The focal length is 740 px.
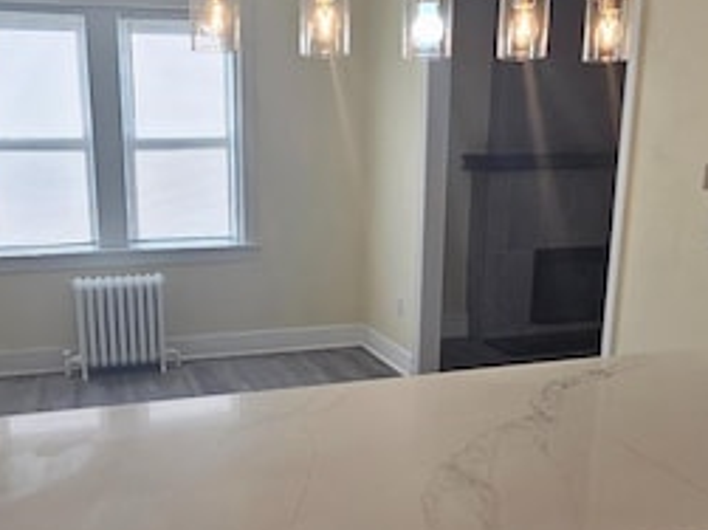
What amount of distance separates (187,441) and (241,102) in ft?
11.9

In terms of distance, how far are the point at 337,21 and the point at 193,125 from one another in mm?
3324

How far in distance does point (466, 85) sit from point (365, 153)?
808 mm

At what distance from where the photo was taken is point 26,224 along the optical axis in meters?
4.56

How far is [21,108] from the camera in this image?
14.6 ft

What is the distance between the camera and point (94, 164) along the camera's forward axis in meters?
4.61

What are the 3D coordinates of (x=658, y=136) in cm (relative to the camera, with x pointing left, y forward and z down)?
(-108, 285, -46)

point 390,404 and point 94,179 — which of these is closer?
point 390,404

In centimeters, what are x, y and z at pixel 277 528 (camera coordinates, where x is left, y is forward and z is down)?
(13, 118, 43)

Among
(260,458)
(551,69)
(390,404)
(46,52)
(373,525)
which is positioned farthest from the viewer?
(551,69)

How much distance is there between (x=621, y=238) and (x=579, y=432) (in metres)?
1.60

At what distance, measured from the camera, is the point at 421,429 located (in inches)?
63.9

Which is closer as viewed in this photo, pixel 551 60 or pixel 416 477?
pixel 416 477

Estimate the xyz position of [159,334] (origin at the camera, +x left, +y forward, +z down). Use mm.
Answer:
(1283, 4686, 454)

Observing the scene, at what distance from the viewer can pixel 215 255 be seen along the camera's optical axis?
16.2 feet

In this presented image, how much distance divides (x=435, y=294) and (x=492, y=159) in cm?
115

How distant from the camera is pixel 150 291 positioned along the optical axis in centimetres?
463

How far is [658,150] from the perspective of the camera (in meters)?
2.85

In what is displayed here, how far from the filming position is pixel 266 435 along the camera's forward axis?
156 cm

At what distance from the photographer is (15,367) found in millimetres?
4565

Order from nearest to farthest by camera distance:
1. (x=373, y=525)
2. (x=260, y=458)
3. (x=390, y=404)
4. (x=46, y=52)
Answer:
(x=373, y=525)
(x=260, y=458)
(x=390, y=404)
(x=46, y=52)

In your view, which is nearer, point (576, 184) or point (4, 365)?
point (4, 365)

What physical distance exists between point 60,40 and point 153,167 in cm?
93
